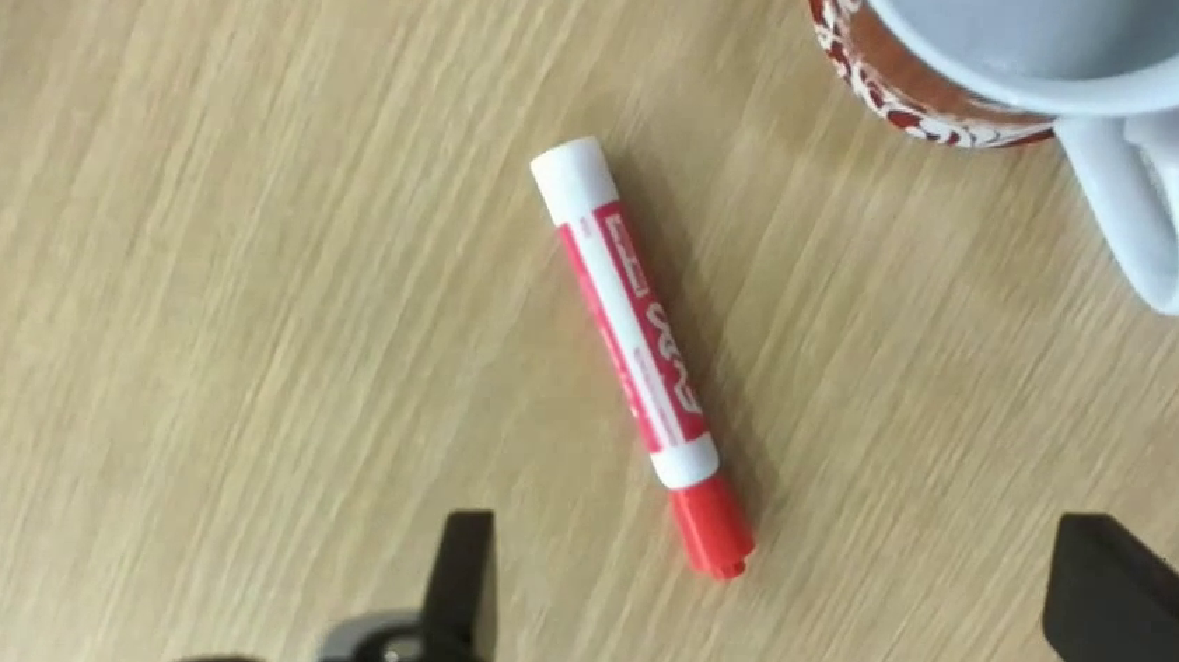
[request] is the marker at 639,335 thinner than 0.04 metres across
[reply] Yes
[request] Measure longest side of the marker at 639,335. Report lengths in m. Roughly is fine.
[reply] 0.12 metres
